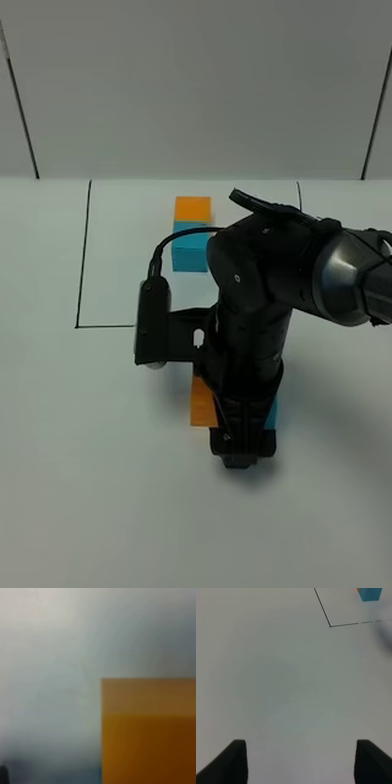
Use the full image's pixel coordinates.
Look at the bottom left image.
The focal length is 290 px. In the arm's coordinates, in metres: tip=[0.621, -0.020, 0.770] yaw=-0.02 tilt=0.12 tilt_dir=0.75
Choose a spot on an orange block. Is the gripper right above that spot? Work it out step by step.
Orange block: pixel (169, 745)
Spot straight below the gripper: (113, 774)
Error right in the image ≈ 0.011 m
Error up in the image ≈ 0.027 m
Image right, in the arm's axes = (cos(yaw), sin(yaw)) = (cos(-0.02), sin(-0.02)) = (1.000, -0.020)
Image up, in the arm's axes = (-sin(yaw), cos(yaw)) = (0.020, 1.000)
Move = error right × image right + error up × image up = 0.011 × (1.000, -0.020) + 0.027 × (0.020, 1.000) = (0.012, 0.027) m
Goal = tip + move = (0.621, -0.020) + (0.012, 0.027) = (0.633, 0.007) m
Distance to move = √(0.012² + 0.027²) = 0.030 m
Lined up (within 0.02 m)? 0.030 ≥ 0.02, so no
